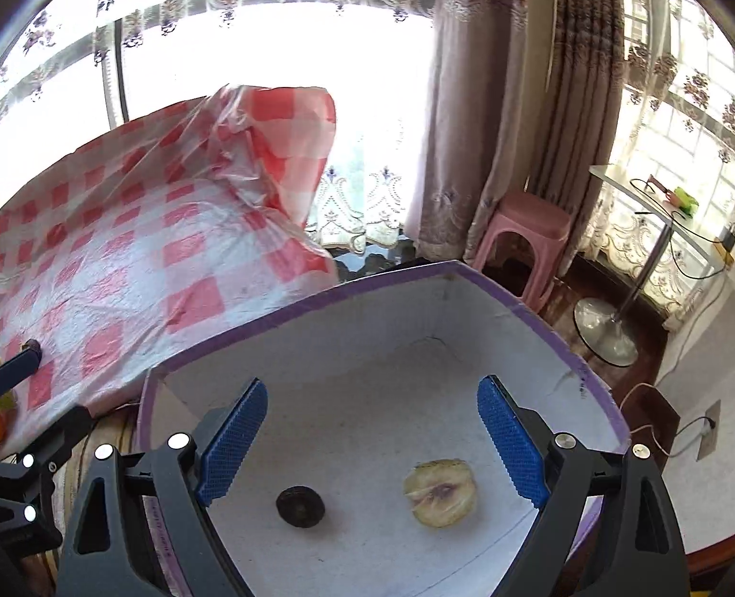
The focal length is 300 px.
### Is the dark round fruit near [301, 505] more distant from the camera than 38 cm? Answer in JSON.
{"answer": false}

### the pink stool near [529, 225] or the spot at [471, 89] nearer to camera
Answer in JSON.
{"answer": "spot at [471, 89]"}

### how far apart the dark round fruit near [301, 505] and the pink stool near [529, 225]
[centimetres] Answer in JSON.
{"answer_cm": 99.2}

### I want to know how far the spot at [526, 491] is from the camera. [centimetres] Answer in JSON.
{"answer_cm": 6.0}

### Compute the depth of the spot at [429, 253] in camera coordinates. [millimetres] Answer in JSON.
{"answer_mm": 1177}

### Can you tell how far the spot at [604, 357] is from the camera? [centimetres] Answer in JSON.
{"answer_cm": 97.0}

